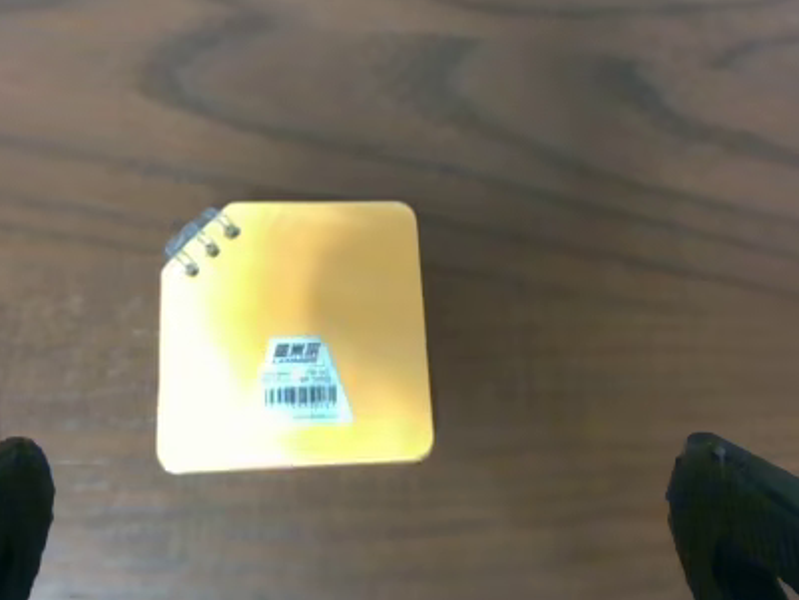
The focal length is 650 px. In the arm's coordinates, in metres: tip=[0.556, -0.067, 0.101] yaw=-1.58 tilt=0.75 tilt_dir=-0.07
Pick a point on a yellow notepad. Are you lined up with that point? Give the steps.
Yellow notepad: pixel (291, 341)
Where the gripper would land if it went straight down: (328, 478)
Error right in the image ≈ -0.012 m
Error up in the image ≈ 0.040 m
Image right, in the arm's axes = (cos(yaw), sin(yaw)) = (cos(-1.58), sin(-1.58)) = (-0.009, -1.000)
Image up, in the arm's axes = (-sin(yaw), cos(yaw)) = (1.000, -0.009)
Move = error right × image right + error up × image up = -0.012 × (-0.009, -1.000) + 0.040 × (1.000, -0.009) = (0.040, 0.012) m
Goal = tip + move = (0.556, -0.067) + (0.040, 0.012) = (0.596, -0.055) m
Length of the move = √(0.040² + 0.012²) = 0.042 m
Lined up (within 0.02 m)? 0.042 ≥ 0.02, so no
